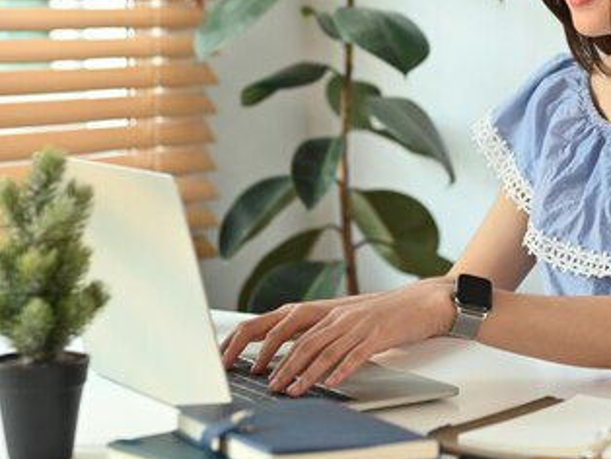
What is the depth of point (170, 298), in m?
1.34
